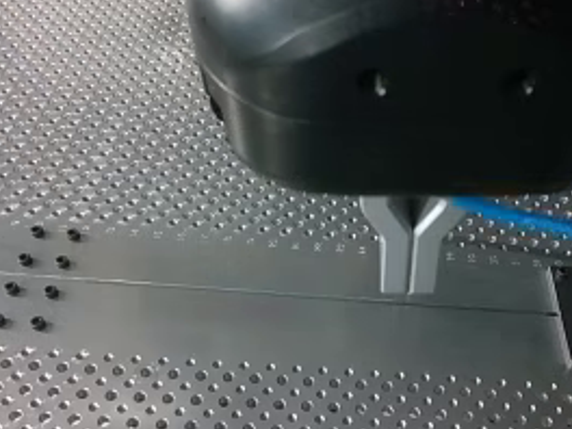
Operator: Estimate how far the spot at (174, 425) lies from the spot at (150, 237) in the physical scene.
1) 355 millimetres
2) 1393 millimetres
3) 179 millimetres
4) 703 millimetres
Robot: 3
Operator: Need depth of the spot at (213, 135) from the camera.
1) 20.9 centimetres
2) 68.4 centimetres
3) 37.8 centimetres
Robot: 2
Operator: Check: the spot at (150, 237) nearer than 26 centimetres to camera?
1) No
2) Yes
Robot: 1
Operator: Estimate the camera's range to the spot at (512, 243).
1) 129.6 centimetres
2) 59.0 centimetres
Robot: 2
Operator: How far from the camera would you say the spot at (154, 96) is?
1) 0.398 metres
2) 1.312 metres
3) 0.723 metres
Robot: 3
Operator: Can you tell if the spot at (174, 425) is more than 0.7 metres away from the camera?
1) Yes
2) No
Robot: 2
